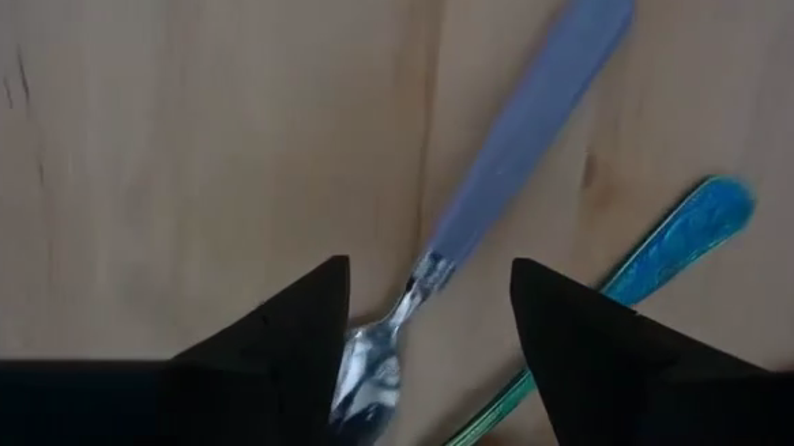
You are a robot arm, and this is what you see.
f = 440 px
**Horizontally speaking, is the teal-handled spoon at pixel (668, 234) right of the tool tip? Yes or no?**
yes

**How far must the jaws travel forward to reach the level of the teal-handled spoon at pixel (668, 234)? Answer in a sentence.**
Ignoring sideways offset, the teal-handled spoon at pixel (668, 234) is ahead of the fingertips along the gripper's pointing direction by 0.03m.

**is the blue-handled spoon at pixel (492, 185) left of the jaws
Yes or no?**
no

